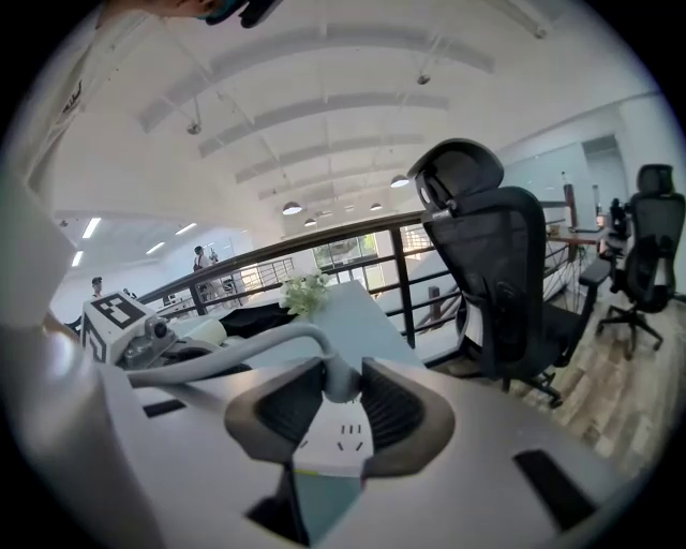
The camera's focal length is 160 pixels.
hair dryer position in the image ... Not in frame.
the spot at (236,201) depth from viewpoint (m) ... 4.0
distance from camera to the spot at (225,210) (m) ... 3.6
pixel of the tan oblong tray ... Not in this picture.
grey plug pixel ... (337,375)
